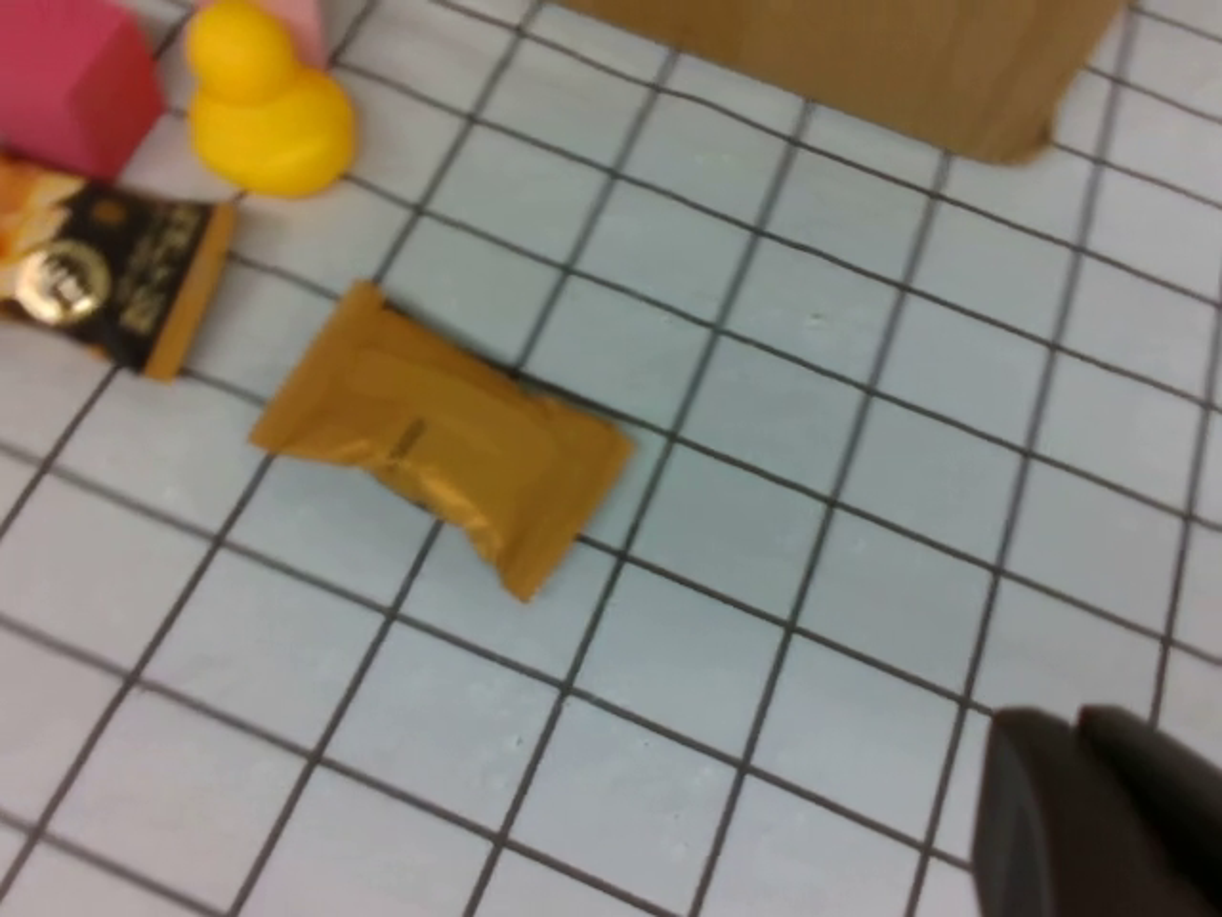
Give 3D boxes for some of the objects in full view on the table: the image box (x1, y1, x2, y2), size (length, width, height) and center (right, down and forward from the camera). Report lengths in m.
gold snack wrapper: [250, 283, 632, 602]; [0.088, 0.052, 0.023]; [-0.044, -0.006, 0.306] m

